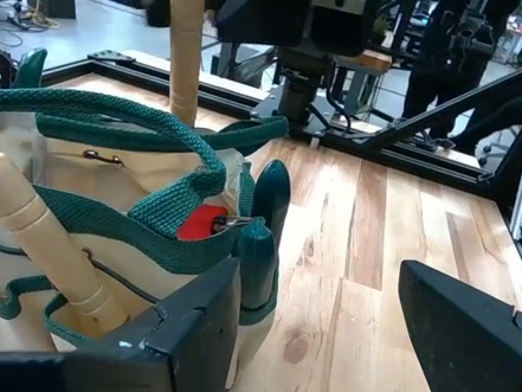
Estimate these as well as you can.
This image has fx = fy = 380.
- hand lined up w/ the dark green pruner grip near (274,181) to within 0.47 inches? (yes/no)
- No
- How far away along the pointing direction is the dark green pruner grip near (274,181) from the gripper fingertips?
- About 0.051 metres
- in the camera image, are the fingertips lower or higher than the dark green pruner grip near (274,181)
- Lower
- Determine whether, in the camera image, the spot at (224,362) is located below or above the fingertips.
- Below
